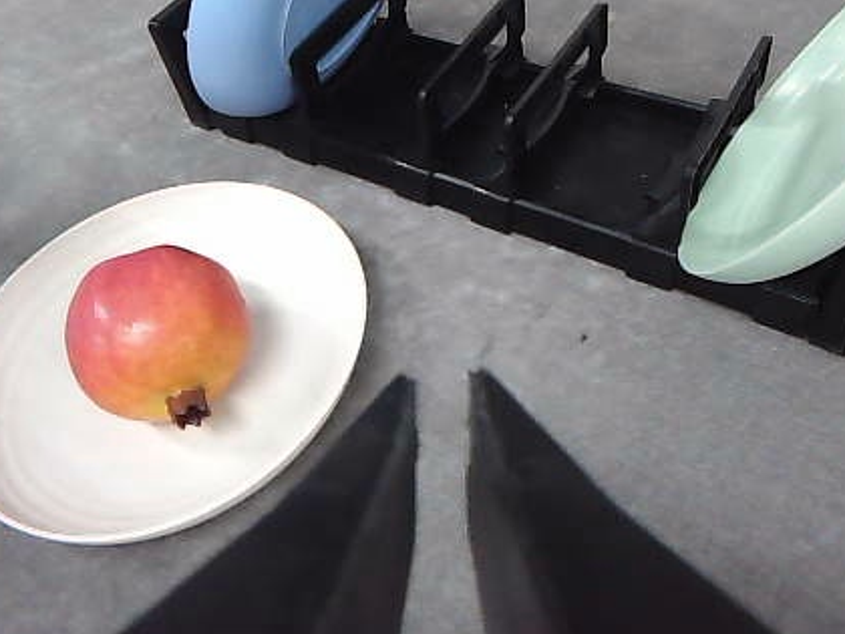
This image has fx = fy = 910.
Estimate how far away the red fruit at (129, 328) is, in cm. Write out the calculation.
Actual size: about 7.8 cm
Endpoints: (66, 318), (245, 347)
Apparent size = sqrt((245 - 66)^2 + (347 - 318)^2) = 181 px
Depth = focal length * actual size / apparent size = 910 * 7.8 / 181 = 39.2 cm
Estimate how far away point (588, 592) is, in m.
0.074
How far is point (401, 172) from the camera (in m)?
0.505
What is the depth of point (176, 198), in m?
0.512
